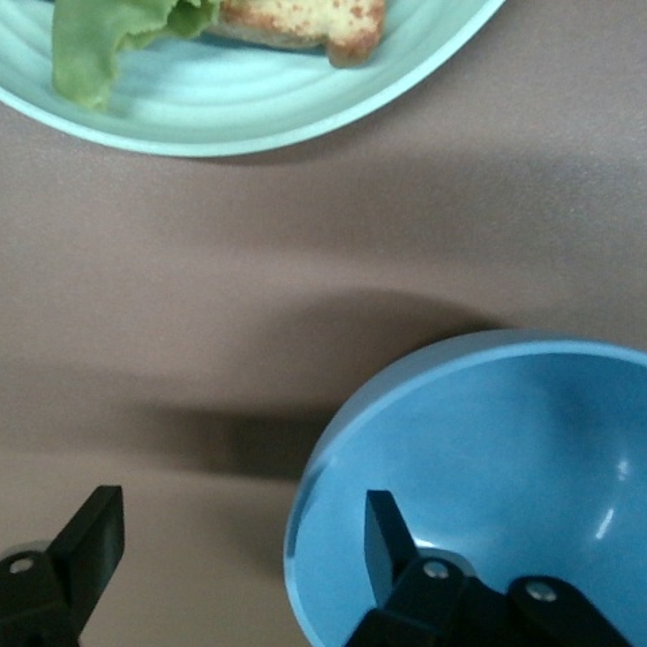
* **lateral correction for the blue bowl seen at (530, 458):** Right by 0.104 m
* **the blue bowl seen at (530, 458) approach-axis distance ahead of gripper:** 0.028 m
* **Cam view up-or-down from the gripper's centerline for the blue bowl seen at (530, 458):** Up
